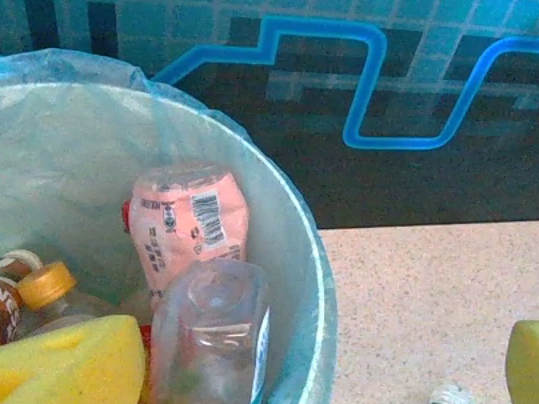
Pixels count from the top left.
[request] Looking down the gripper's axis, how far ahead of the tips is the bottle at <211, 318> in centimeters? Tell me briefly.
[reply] 10.1 centimetres ahead.
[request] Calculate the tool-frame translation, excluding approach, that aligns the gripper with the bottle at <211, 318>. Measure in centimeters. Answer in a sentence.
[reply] It's 4.9 centimetres left and 9.3 centimetres down in the gripper's frame.
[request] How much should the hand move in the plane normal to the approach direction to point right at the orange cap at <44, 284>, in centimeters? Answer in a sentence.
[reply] It's 16.9 centimetres left and 13.8 centimetres down.
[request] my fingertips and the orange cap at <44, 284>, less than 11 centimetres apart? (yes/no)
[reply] no
